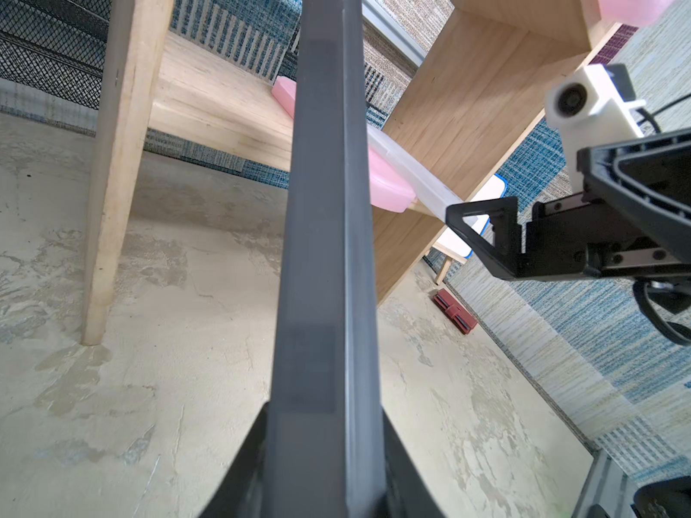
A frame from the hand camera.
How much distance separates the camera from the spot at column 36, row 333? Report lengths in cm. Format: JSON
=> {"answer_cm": 22.3}
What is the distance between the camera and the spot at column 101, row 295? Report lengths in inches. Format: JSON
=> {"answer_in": 8.3}
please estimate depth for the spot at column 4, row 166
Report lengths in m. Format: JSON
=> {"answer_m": 0.310}
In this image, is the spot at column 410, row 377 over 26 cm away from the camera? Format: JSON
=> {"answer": true}
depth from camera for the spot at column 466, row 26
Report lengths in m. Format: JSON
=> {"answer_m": 0.407}
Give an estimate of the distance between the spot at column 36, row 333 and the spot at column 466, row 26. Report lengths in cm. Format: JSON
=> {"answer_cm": 58.4}
